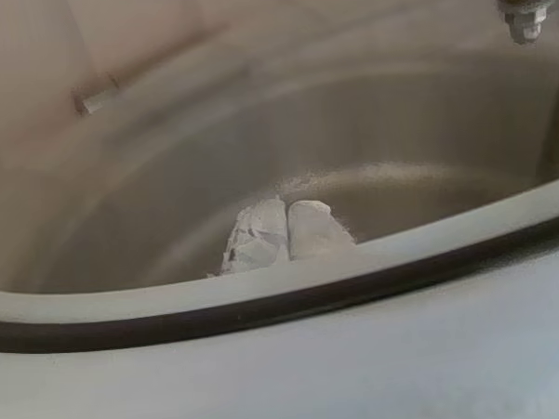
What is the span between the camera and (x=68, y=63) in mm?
355

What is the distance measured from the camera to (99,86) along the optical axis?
0.374 meters

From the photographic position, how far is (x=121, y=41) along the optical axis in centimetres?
37.1

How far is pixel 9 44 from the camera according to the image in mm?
329

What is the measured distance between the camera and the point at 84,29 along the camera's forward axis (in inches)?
13.87
